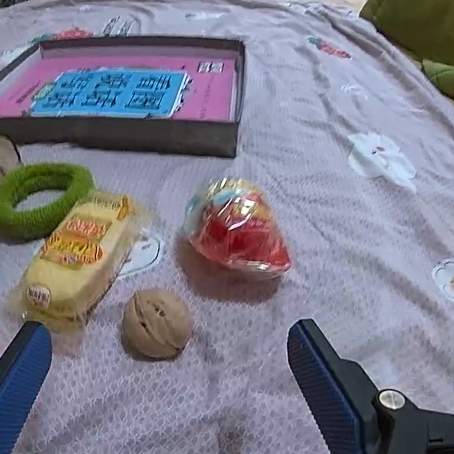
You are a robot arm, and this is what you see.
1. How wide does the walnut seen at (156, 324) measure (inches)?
1.4 in
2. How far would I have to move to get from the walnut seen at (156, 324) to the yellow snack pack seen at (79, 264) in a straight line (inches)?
2.0 in
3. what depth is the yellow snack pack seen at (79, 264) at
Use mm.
182 mm
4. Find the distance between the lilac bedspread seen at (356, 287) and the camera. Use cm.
19.3 cm
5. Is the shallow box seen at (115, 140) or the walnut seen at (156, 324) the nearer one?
The walnut
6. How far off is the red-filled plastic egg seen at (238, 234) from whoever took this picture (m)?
0.184 m
